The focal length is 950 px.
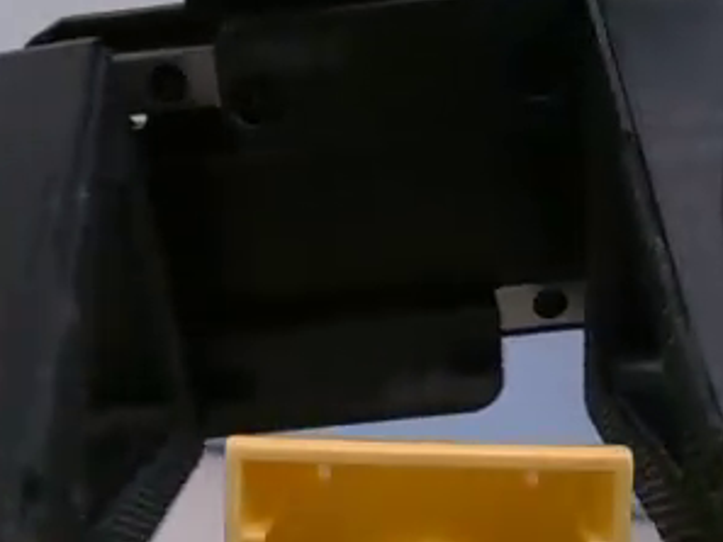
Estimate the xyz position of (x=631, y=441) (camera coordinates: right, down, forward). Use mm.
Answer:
(34, 21, 117)

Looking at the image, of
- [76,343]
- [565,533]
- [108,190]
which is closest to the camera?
[565,533]

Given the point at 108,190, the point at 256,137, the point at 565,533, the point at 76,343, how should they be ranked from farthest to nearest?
the point at 256,137 → the point at 108,190 → the point at 76,343 → the point at 565,533

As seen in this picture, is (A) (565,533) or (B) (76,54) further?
(B) (76,54)

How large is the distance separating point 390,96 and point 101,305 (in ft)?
0.175

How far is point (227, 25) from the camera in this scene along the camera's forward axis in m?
0.138

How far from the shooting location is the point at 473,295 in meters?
0.154

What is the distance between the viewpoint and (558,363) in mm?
660

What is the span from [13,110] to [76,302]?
1.33 inches

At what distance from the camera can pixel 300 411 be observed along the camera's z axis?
161mm

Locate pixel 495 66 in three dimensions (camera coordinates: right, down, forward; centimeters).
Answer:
(1.9, -2.9, 13.8)

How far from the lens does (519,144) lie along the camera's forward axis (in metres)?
0.143

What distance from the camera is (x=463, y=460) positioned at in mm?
74

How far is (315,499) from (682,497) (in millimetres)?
41

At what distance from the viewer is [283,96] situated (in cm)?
14.0

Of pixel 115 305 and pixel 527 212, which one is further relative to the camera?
pixel 527 212

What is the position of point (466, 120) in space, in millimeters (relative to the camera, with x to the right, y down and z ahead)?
(16, -22, 142)

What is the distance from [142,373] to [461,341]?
0.054m

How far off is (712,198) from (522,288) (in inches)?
2.27

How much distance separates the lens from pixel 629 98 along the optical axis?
0.111 meters

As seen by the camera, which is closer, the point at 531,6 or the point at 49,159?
the point at 49,159

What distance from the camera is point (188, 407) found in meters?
0.149
